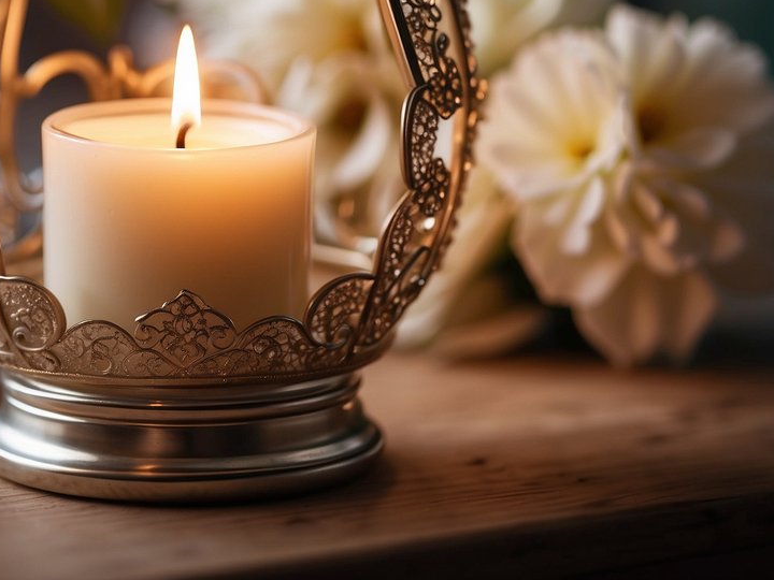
Q: how far is it the cream pillar candle at (177, 211) to the silver pedestal base at (178, 437)
I need it in cm. Digits only.
A: 6.4
Q: What distance separates the point at (498, 422) from the camera (cm)? Digits only.
A: 73.4
Q: The cream pillar candle: less than 100 centimetres from camera?
A: Yes
